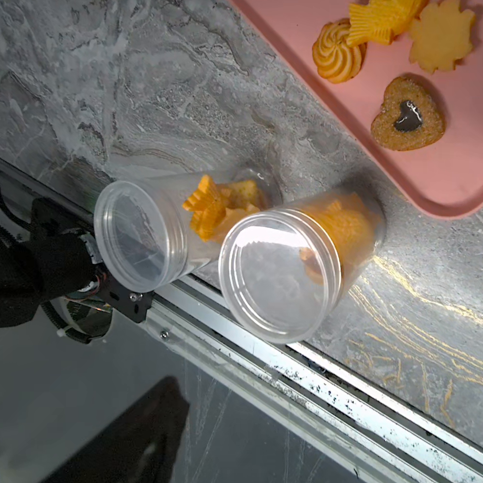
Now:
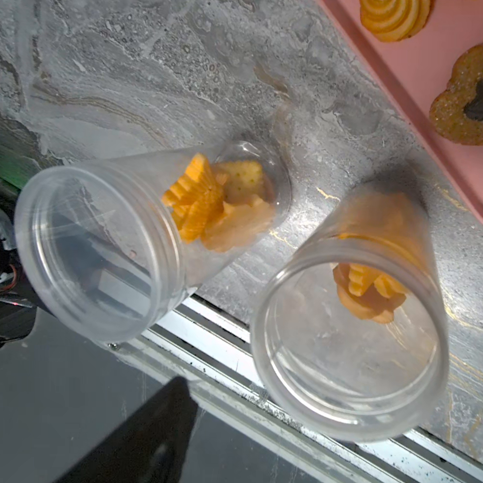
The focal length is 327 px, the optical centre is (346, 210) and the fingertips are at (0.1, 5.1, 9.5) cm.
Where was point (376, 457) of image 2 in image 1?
[368, 430]
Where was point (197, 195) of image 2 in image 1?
[206, 203]
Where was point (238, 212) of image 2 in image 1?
[235, 214]
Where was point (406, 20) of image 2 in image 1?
[345, 67]
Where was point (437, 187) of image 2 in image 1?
[387, 187]
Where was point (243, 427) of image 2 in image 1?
[260, 404]
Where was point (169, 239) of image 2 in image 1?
[179, 232]
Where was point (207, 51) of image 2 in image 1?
[220, 106]
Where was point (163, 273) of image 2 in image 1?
[172, 254]
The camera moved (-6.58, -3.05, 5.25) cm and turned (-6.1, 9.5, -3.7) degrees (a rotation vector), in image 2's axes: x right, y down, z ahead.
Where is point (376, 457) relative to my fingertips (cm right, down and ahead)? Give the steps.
Match in image 1: (368, 430)
Lens distortion: small
With the camera's turn undone = (368, 430) rotated by (6.1, -9.5, 3.7) degrees = (302, 383)
Disparity in x = 302 - 376 = -74 px
Pixels from centre = 302 - 346 = -44 px
Depth = (focal length * move right - pixels from centre * move ahead) / disparity = (327 * (-6.58) - (-44) * 5.25) / (-74) = (-2151.66 - (-231)) / (-74) = -1920.66 / (-74) = 26.0 cm
Right of the camera ~ 2.4 cm
Down from the camera ~ 18.4 cm
Offset = (right, down, depth) - fingertips = (2.4, 18.4, 26.0) - (0.1, 5.1, 9.5) = (2.3, 13.3, 16.5) cm
Between the fingers? no
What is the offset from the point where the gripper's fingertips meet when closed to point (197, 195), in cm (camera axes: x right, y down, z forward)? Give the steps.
Match in image 1: (206, 203)
Lens distortion: small
With the camera's turn undone = (206, 203) rotated by (6.1, -9.5, 3.7) degrees = (136, 154)
Disparity in x = 136 - 197 = -61 px
Pixels from centre = 136 - 346 = -210 px
Depth = (focal length * move right - pixels from centre * move ahead) / disparity = (327 * (-6.58) - (-210) * 5.25) / (-61) = (-2151.66 - (-1102.5)) / (-61) = -1049.16 / (-61) = 17.2 cm
Right of the camera = (x - centre x) * depth / focal length = (197 - 346) * 17.2 / 327 = -7.8 cm
Down from the camera = (y - centre y) * depth / focal length = (195 - 210) * 17.2 / 327 = -0.8 cm
Offset = (right, down, depth) - fingertips = (-7.8, -0.8, 17.2) - (0.1, 5.1, 9.5) = (-7.9, -5.9, 7.7) cm
Between the fingers? no
